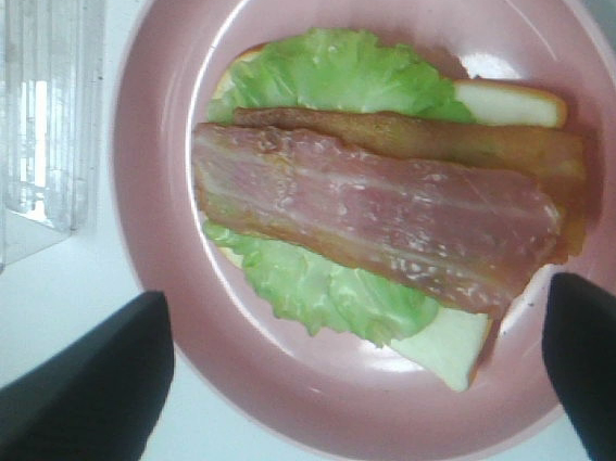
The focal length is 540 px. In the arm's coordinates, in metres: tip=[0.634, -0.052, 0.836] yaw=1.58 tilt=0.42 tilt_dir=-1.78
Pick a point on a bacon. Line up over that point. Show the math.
Bacon: pixel (462, 233)
Where the gripper would land: (422, 226)
Offset right in the image ≈ 0.012 m
Offset up in the image ≈ -0.001 m
Image right, in the arm's axes = (cos(yaw), sin(yaw)) = (cos(1.58), sin(1.58)) = (-0.009, 1.000)
Image up, in the arm's axes = (-sin(yaw), cos(yaw)) = (-1.000, -0.009)
Move = offset right · image right + offset up · image up = 0.012 · (-0.009, 1.000) + (-0.001) · (-1.000, -0.009) = (0.001, 0.012) m
Goal = tip + move = (0.634, -0.052) + (0.001, 0.012) = (0.635, -0.040) m
Length of the move = √(0.001² + 0.012²) = 0.012 m
Lined up before the move (within 0.02 m)? 0.012 < 0.02, so yes
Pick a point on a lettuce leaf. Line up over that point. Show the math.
Lettuce leaf: pixel (331, 69)
Where the gripper would land: (422, 226)
Offset right in the image ≈ -0.039 m
Offset up in the image ≈ 0.048 m
Image right, in the arm's axes = (cos(yaw), sin(yaw)) = (cos(1.58), sin(1.58)) = (-0.009, 1.000)
Image up, in the arm's axes = (-sin(yaw), cos(yaw)) = (-1.000, -0.009)
Move = offset right · image right + offset up · image up = -0.039 · (-0.009, 1.000) + 0.048 · (-1.000, -0.009) = (-0.048, -0.039) m
Goal = tip + move = (0.634, -0.052) + (-0.048, -0.039) = (0.586, -0.091) m
Length of the move = √((-0.048)² + (-0.039)²) = 0.062 m
Lined up before the move (within 0.02 m)? 0.062 ≥ 0.02, so no
